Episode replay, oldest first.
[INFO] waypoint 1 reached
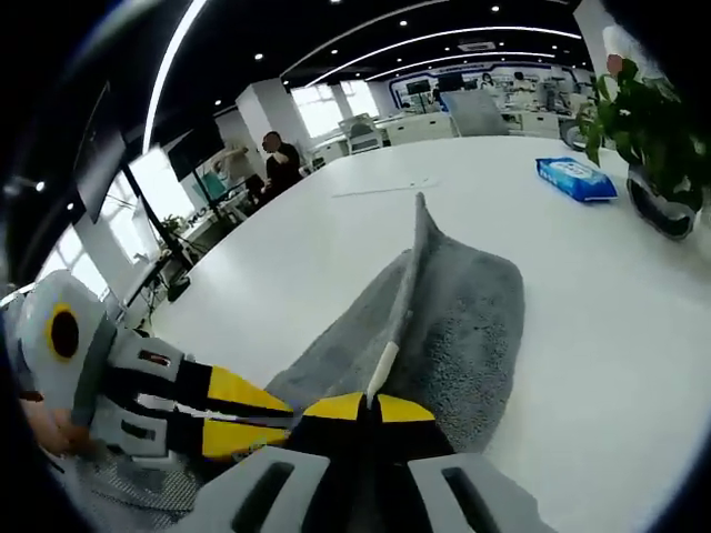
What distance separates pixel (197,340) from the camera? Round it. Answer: 32 centimeters
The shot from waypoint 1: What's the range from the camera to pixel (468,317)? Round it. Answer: 16 centimeters
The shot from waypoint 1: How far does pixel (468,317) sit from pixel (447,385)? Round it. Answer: 6 centimeters
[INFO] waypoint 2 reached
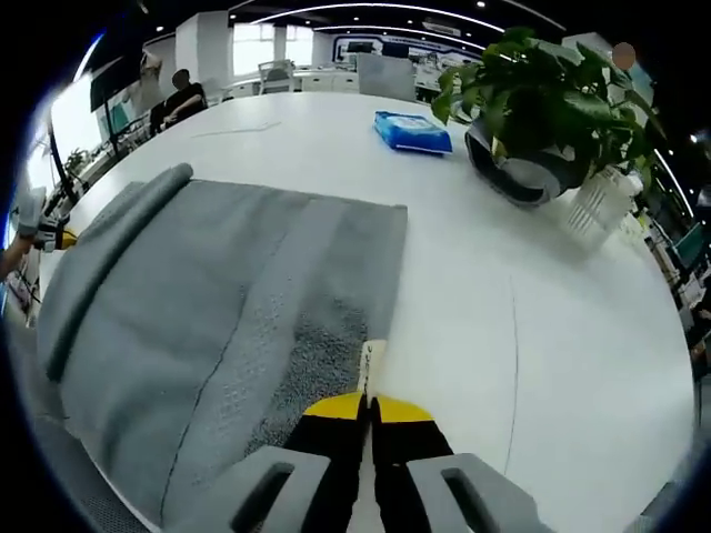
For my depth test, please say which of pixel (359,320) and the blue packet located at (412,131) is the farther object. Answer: the blue packet located at (412,131)
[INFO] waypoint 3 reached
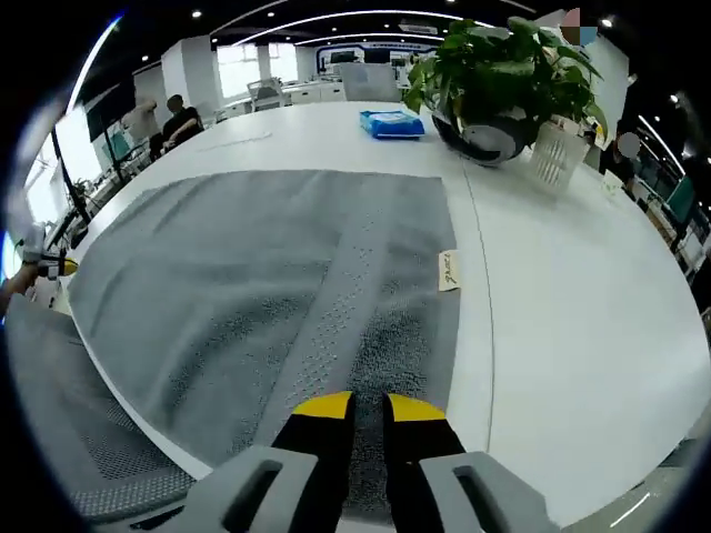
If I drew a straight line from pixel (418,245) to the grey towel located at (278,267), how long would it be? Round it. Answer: 12 centimeters
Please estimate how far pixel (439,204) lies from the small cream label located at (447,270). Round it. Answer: 10 centimeters
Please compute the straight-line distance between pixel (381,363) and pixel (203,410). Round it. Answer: 12 centimeters
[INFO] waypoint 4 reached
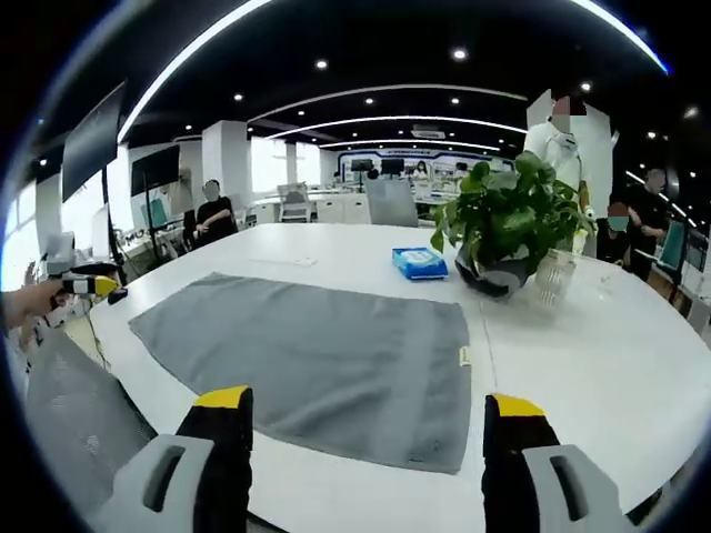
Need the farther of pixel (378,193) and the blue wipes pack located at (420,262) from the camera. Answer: pixel (378,193)
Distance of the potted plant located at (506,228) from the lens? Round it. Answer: 34 centimeters
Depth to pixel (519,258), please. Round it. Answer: 39 centimeters
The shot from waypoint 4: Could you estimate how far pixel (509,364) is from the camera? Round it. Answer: 28 centimeters
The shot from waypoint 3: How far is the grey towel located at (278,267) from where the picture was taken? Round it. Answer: 18 centimeters
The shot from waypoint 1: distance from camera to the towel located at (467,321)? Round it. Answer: 16 centimeters
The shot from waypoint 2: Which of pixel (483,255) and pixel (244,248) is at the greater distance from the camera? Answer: pixel (483,255)
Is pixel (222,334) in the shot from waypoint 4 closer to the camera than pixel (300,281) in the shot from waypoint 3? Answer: no
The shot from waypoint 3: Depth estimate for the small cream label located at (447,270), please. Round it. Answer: 18 centimeters
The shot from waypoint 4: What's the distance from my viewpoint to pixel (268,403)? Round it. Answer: 24 centimeters
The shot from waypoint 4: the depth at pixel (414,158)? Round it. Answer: 534 centimeters
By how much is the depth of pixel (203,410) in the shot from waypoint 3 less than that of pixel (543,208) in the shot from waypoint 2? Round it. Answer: 18 centimeters
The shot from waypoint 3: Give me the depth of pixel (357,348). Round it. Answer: 14 centimeters
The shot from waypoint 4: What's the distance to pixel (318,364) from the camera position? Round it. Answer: 31 centimeters
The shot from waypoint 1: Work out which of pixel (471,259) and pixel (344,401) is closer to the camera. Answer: pixel (344,401)
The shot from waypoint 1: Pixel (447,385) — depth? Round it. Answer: 13 centimeters
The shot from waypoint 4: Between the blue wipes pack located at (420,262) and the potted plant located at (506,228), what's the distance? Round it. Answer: 25 centimeters
